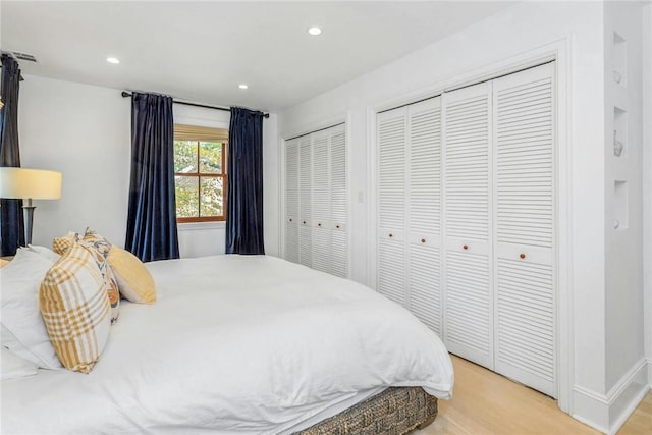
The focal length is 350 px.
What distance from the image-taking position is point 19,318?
1121mm

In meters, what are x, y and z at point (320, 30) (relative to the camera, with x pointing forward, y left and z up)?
(2.43, 0.04, 1.31)

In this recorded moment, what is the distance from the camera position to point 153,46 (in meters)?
2.67

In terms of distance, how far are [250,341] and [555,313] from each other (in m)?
1.78

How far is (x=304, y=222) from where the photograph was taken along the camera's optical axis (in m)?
4.37

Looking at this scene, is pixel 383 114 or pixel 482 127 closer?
pixel 482 127

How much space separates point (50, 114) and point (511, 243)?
165 inches

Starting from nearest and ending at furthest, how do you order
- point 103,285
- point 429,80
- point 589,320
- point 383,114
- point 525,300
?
point 103,285, point 589,320, point 525,300, point 429,80, point 383,114

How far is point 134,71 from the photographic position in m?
3.18

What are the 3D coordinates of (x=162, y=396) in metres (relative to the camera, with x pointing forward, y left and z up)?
(1.13, 0.53, -0.58)

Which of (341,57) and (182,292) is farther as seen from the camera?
(341,57)

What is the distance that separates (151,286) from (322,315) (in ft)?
3.16

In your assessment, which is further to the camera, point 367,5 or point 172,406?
point 367,5

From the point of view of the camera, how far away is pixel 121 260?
1.84 meters

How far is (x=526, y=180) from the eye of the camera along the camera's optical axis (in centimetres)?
218

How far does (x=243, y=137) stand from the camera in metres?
4.40

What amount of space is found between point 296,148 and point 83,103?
2.31 meters

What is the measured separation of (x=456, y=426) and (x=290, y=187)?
3.36 metres

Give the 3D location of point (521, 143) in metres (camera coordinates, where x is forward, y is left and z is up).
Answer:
(2.21, -1.24, 0.47)

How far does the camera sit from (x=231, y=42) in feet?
8.56

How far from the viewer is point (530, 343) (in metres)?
2.18

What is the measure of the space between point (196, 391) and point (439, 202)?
2.17m

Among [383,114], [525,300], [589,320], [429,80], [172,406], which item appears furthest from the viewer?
[383,114]
